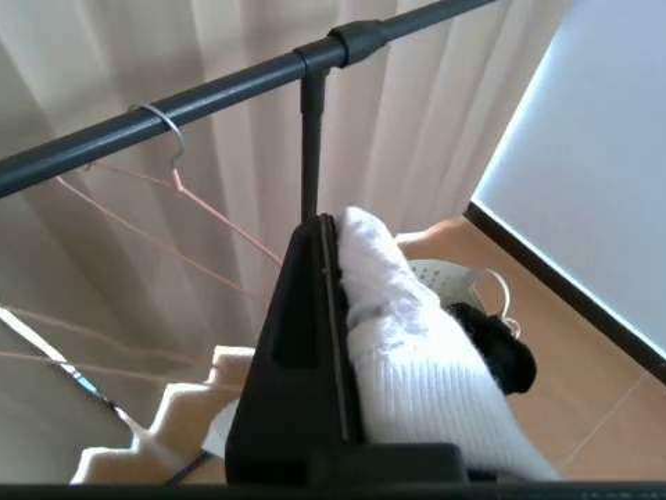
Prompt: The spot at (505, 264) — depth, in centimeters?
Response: 175.9 cm

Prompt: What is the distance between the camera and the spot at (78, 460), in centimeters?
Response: 118.5 cm

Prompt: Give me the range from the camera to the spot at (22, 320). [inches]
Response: 27.8 in

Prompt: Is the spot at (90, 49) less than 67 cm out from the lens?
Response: Yep

